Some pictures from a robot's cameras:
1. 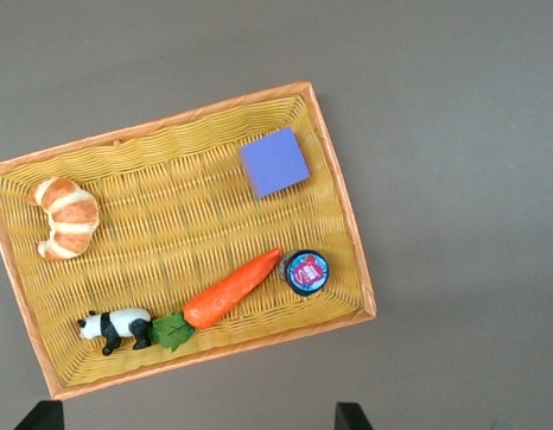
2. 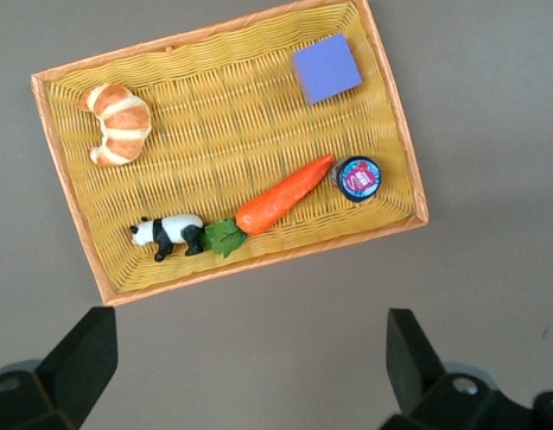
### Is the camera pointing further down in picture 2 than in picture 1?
Yes.

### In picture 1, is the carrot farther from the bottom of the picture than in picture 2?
No.

